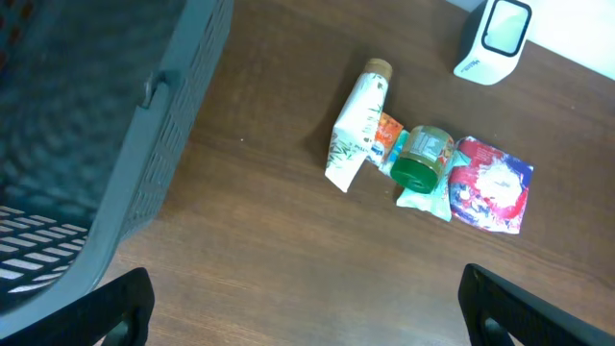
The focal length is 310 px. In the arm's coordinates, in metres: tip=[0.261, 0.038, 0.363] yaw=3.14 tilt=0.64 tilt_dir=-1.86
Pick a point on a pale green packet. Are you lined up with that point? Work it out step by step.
Pale green packet: at (432, 202)
Going straight down, the gripper lands at: (254, 235)
Gap right in the picture: about 0.268 m
Gap up in the picture: about 0.050 m
Picture right, in the arm's axes = (cos(yaw), sin(yaw)) = (cos(3.14), sin(3.14)) = (-1.000, 0.002)
Picture up, in the arm's axes = (-sin(yaw), cos(yaw)) = (-0.002, -1.000)
Move = gap right * picture right + gap up * picture up = 0.268 * (-1.000, 0.002) + 0.050 * (-0.002, -1.000) = (-0.268, -0.049) m
Goal = tip + move = (0.261, 0.038) + (-0.268, -0.049) = (-0.007, -0.011) m
Length of the move = sqrt((-0.268)^2 + (-0.049)^2) = 0.272 m
Lined up (within 0.02 m)? 0.272 >= 0.02, so no
